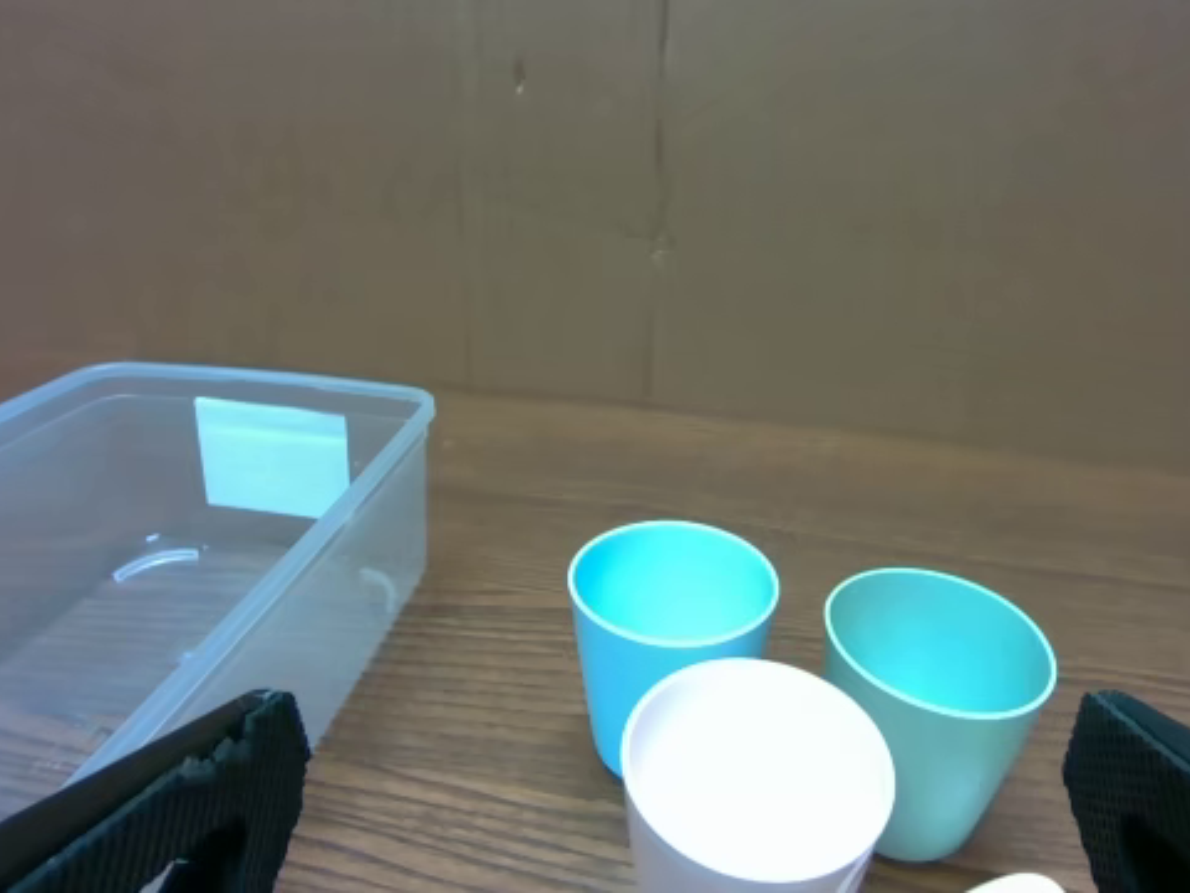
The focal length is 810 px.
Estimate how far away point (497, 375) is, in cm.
65.3
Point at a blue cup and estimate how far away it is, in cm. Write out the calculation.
Location: (673, 584)
Opposite edges: (582, 678), (741, 539)
Apparent size = √((741 − 582)² + (678 − 539)²) = 211 px
Actual size ≈ 8.1 cm
Depth = focal length × actual size / apparent size = 810 × 8.1 / 211 = 31.1 cm
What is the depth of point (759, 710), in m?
0.24
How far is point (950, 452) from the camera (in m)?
0.60
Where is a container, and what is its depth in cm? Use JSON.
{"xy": [162, 524], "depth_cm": 43.6}
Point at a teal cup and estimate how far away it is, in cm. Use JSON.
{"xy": [938, 653], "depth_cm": 31.4}
